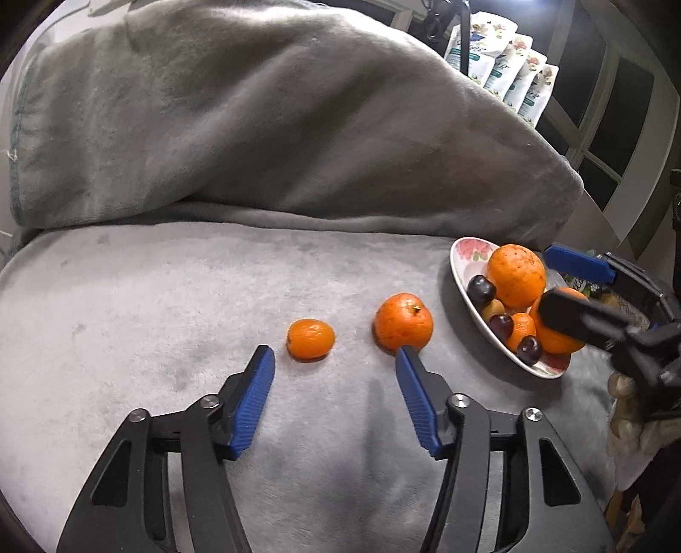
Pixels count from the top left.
The scene depth at the spot at [147, 178] is 15.7 centimeters.
The scene depth at the spot at [244, 280] is 17.9 centimeters.
The scene depth at the spot at [502, 152] is 24.1 centimeters.
The scene depth at the spot at [242, 249] is 20.0 centimeters.
